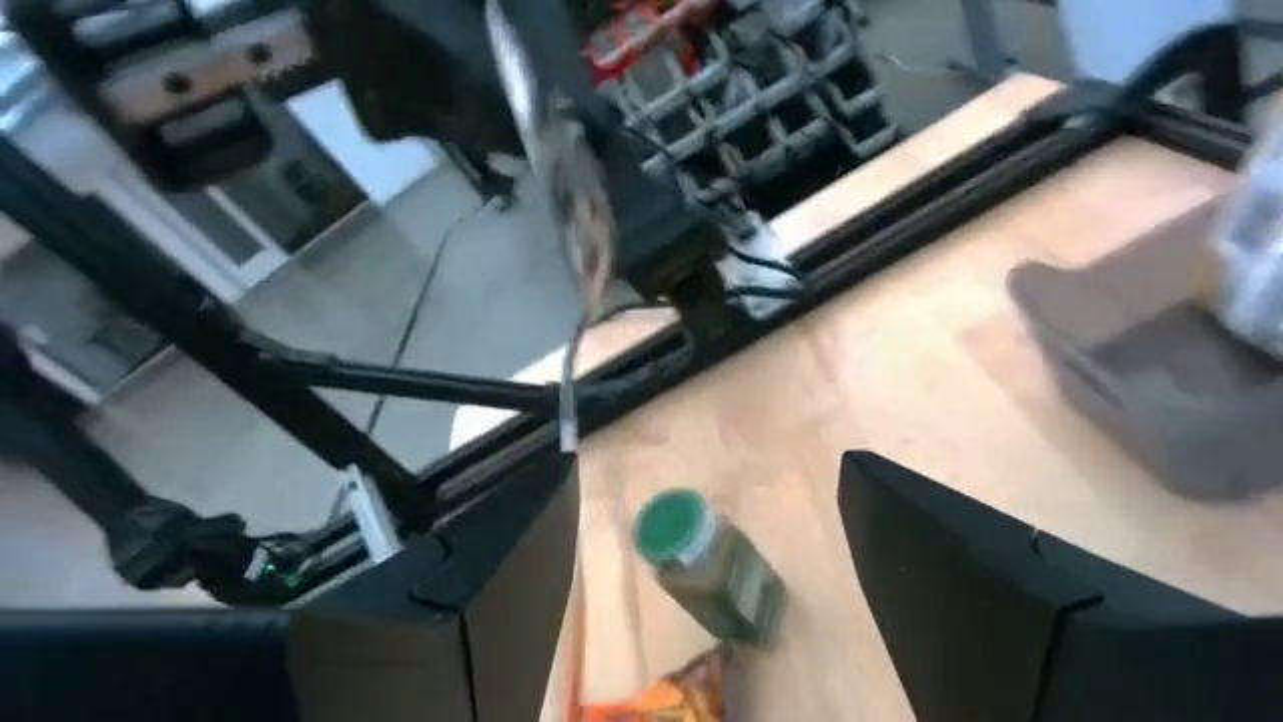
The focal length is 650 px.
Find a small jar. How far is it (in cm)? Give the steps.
Position in the image: (714, 572)
Endpoints: (678, 602), (745, 536)
Apparent size = √((745 − 678)² + (602 − 536)²) = 94 px
Actual size ≈ 5.1 cm
Depth = focal length × actual size ÷ apparent size = 650 × 5.1 ÷ 94 = 35.3 cm
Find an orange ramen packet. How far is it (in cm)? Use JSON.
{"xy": [692, 688], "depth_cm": 37.7}
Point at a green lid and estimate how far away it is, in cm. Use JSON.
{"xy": [674, 524], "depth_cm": 34.1}
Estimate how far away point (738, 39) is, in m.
1.962
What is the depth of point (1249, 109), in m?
0.475
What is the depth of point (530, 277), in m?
3.231
